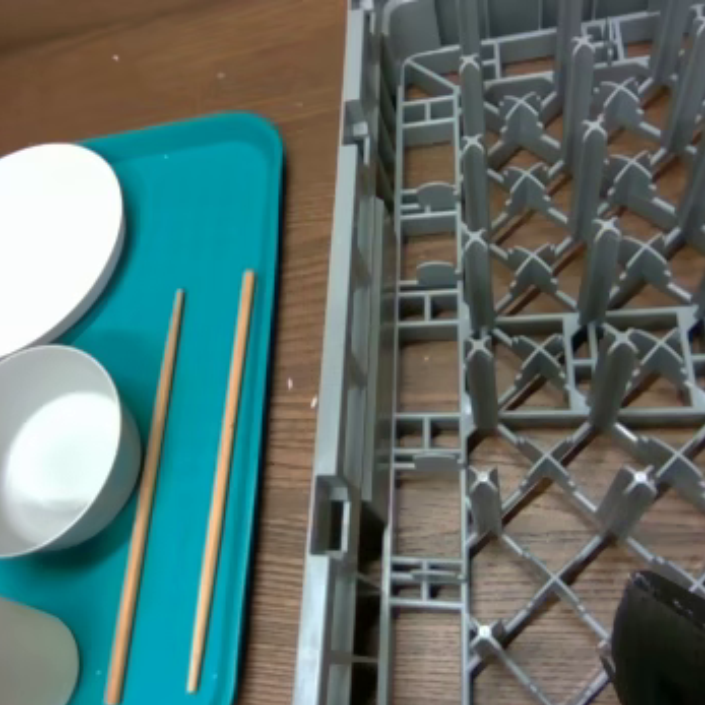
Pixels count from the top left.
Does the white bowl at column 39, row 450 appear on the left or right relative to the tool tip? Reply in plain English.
To center on the white bowl at column 39, row 450, the arm must translate left.

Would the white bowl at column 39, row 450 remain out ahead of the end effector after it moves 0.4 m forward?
no

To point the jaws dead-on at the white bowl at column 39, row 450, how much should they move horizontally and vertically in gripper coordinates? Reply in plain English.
In the gripper's own frame, pointing the fingers straight at the white bowl at column 39, row 450 calls for a shift of 0.161 m to the left and 0.148 m down.

